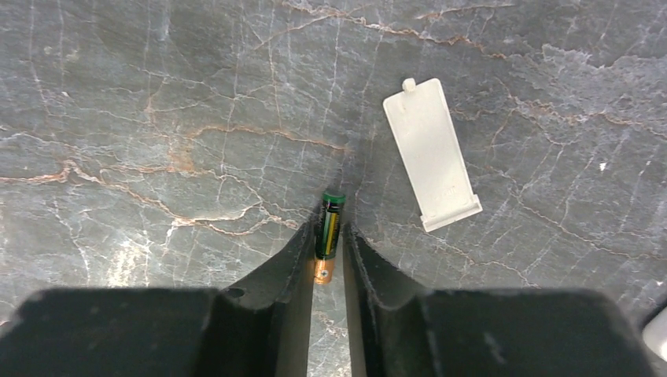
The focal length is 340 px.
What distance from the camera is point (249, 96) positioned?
0.13 meters

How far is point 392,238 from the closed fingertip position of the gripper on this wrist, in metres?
0.03

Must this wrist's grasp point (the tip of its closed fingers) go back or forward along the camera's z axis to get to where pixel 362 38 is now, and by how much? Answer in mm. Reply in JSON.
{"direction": "back", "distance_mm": 23}

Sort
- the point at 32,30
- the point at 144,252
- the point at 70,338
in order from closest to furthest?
the point at 70,338
the point at 32,30
the point at 144,252

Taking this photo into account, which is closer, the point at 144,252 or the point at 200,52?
the point at 200,52

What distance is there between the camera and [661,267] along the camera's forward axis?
16.9 centimetres

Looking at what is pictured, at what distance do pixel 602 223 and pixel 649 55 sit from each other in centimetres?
7.3

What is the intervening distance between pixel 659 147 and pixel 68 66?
24.3 centimetres

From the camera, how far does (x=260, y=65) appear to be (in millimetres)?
128

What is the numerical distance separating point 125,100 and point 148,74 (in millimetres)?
14

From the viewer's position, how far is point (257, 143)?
5.46 inches

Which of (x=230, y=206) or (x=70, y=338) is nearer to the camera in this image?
(x=70, y=338)

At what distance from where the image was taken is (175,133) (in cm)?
13.6

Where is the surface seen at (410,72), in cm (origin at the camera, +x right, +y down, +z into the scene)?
(3.1, -4.5, 13.2)

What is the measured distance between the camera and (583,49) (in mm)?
131

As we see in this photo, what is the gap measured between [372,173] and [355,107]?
2.9 cm

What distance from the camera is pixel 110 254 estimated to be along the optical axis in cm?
15.4

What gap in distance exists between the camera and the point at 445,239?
0.518 ft

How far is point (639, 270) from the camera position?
16.9 centimetres

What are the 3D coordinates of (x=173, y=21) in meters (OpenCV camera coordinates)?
(-0.057, -0.061, 0.122)

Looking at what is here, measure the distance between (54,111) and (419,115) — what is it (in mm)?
143

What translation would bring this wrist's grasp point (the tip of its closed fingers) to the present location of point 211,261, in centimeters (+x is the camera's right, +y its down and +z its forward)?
(-5.4, 1.7, 0.8)

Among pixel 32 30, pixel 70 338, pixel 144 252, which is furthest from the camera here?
pixel 144 252

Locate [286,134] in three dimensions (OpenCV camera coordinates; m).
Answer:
(-0.018, -0.022, 0.138)

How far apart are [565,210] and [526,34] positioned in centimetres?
8.1

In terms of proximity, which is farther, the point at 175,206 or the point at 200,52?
the point at 175,206

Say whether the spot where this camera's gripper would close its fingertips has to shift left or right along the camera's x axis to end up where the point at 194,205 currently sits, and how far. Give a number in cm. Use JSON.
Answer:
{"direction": "left", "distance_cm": 5.8}
